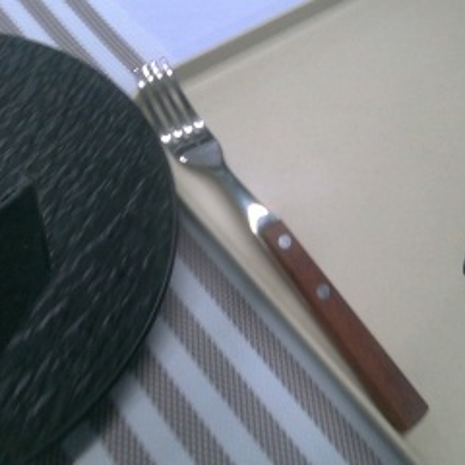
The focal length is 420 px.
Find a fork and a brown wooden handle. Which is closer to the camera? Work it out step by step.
Fork: at (192, 146), depth: about 21.5 cm
Brown wooden handle: at (400, 402), depth: about 16.5 cm
Comparison: 16.5 < 21.5
Closer to the camera: brown wooden handle
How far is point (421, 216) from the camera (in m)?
0.213
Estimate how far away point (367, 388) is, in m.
0.170
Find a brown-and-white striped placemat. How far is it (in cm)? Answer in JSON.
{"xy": [225, 396], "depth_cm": 16.8}
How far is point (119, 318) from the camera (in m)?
0.157
